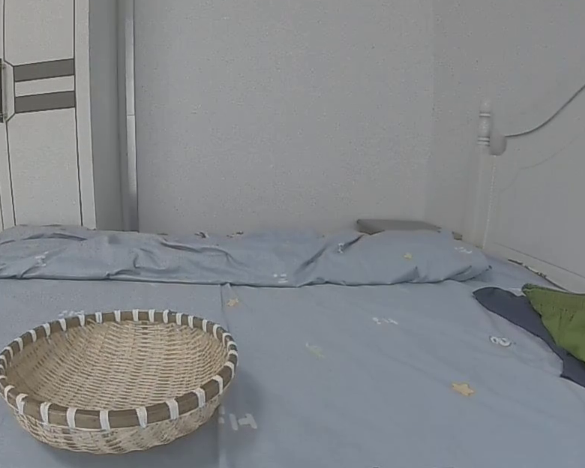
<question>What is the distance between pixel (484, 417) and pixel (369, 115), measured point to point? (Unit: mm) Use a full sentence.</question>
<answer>Pixel (484, 417) and pixel (369, 115) sit about 1789 mm from each other.</answer>
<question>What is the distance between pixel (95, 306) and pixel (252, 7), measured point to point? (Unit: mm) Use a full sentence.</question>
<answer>Pixel (95, 306) and pixel (252, 7) sit about 1699 mm from each other.</answer>
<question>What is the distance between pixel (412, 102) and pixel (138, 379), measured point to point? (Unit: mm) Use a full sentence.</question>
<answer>Pixel (412, 102) and pixel (138, 379) sit about 2025 mm from each other.</answer>
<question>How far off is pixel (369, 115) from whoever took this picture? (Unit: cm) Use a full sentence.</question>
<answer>Pixel (369, 115) sits 203.3 cm from the camera.</answer>
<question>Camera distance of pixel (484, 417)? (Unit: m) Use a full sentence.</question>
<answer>From where the picture was taken, pixel (484, 417) is about 0.454 m away.</answer>
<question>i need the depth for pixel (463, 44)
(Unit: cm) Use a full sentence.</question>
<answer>From where the picture was taken, pixel (463, 44) is about 175.1 cm away.</answer>
